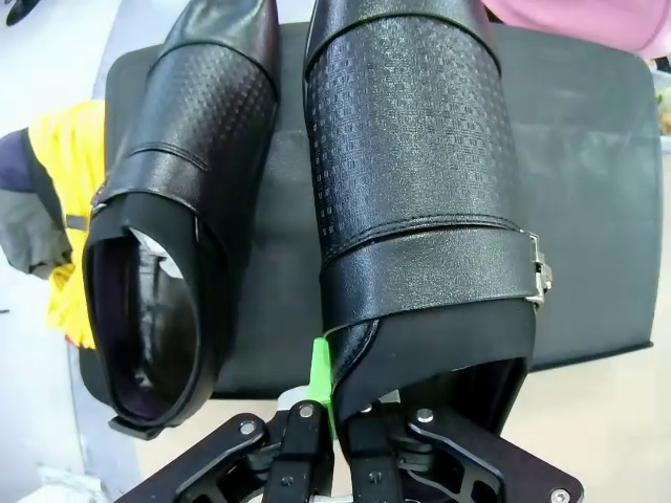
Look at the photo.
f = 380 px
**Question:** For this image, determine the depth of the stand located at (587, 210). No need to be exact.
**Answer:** approx. 9 in

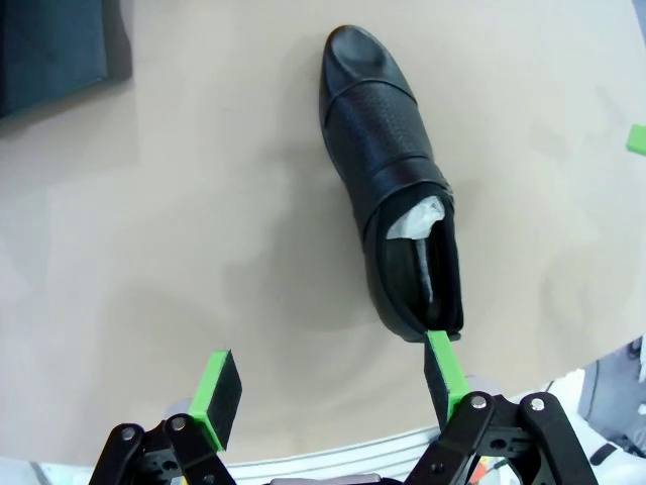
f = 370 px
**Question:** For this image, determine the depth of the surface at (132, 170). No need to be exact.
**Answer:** approx. 12 in

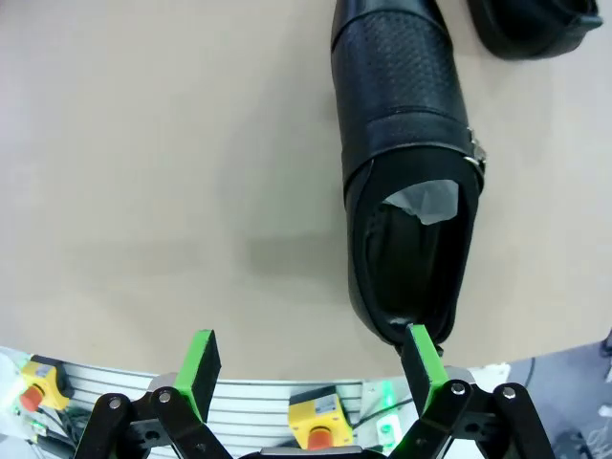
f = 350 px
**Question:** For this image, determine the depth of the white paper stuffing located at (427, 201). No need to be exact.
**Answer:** approx. 7 in

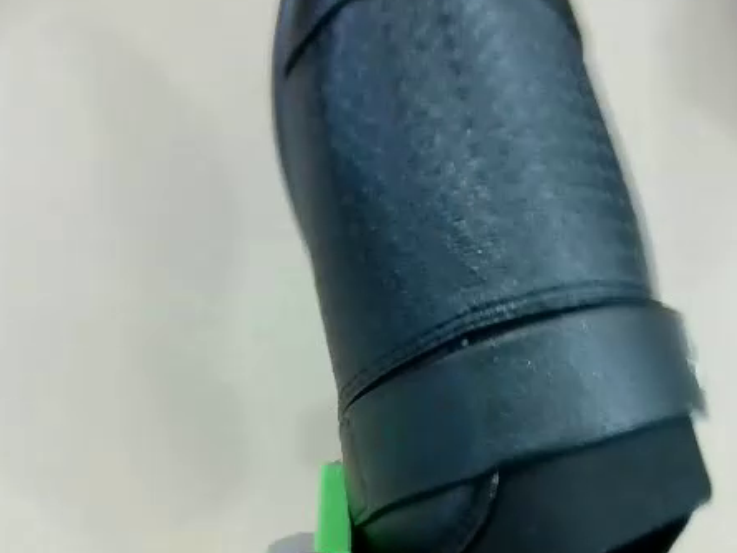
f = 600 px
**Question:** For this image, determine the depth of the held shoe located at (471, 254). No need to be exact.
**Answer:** approx. 4 in

